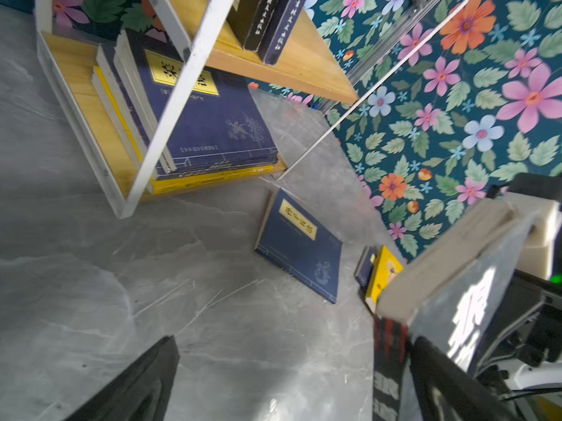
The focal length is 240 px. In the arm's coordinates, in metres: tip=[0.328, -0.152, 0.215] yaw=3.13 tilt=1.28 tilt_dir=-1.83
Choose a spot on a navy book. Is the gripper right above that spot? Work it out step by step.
Navy book: pixel (295, 242)
Where the gripper would land: (145, 403)
Offset right in the image ≈ 0.161 m
Offset up in the image ≈ 0.224 m
Image right, in the arm's axes = (cos(yaw), sin(yaw)) = (cos(3.13), sin(3.13)) = (-1.000, 0.012)
Image up, in the arm's axes = (-sin(yaw), cos(yaw)) = (-0.012, -1.000)
Move = offset right * image right + offset up * image up = 0.161 * (-1.000, 0.012) + 0.224 * (-0.012, -1.000) = (-0.164, -0.222) m
New position = tip + move = (0.328, -0.152) + (-0.164, -0.222) = (0.164, -0.374) m
Distance to move = sqrt((-0.164)^2 + (-0.222)^2) = 0.276 m
Lined up (within 0.02 m)? 0.276 >= 0.02, so no
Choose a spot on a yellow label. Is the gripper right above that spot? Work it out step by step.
Yellow label: pixel (288, 211)
Where the gripper would land: (145, 403)
Offset right in the image ≈ 0.139 m
Offset up in the image ≈ 0.277 m
Image right, in the arm's axes = (cos(yaw), sin(yaw)) = (cos(3.13), sin(3.13)) = (-1.000, 0.012)
Image up, in the arm's axes = (-sin(yaw), cos(yaw)) = (-0.012, -1.000)
Move = offset right * image right + offset up * image up = 0.139 * (-1.000, 0.012) + 0.277 * (-0.012, -1.000) = (-0.142, -0.275) m
New position = tip + move = (0.328, -0.152) + (-0.142, -0.275) = (0.186, -0.427) m
Distance to move = sqrt((-0.142)^2 + (-0.275)^2) = 0.309 m
Lined up (within 0.02 m)? 0.309 >= 0.02, so no
